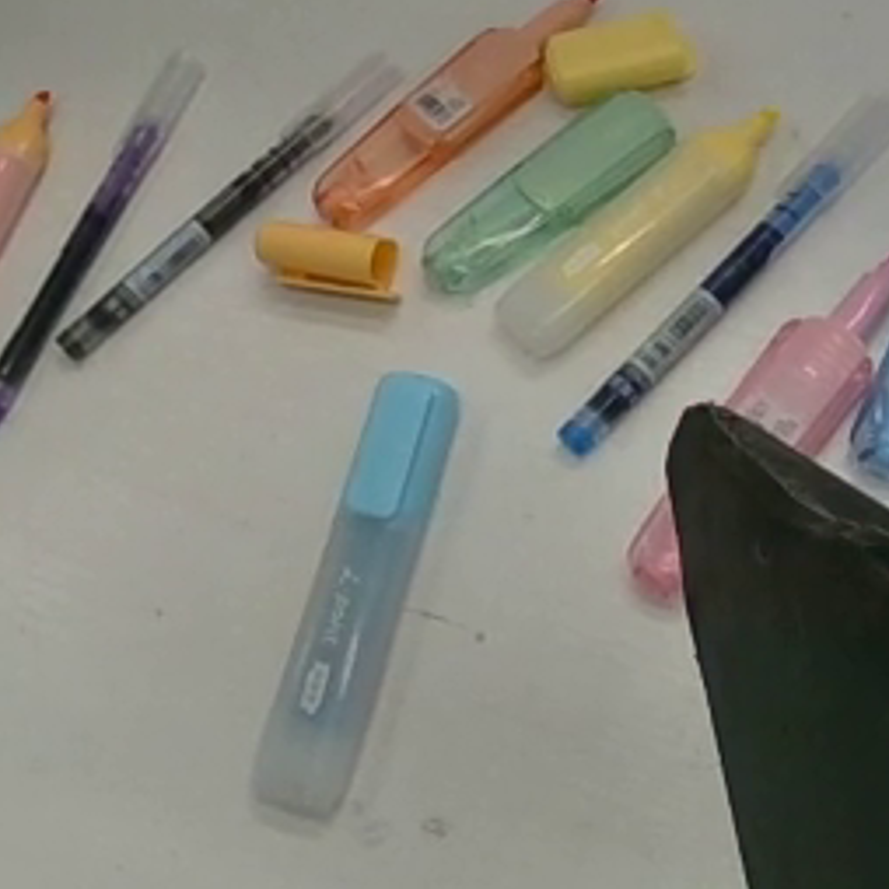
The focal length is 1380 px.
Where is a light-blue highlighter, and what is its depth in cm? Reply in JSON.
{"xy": [355, 593], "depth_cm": 36.0}
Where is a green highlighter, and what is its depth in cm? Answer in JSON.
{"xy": [544, 194], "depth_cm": 40.6}
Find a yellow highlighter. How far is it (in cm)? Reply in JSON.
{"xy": [638, 236], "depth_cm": 39.1}
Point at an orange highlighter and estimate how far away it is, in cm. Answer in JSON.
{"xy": [449, 120], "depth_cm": 42.6}
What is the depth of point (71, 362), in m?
0.43
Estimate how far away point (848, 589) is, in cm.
9.9
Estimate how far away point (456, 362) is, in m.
0.40
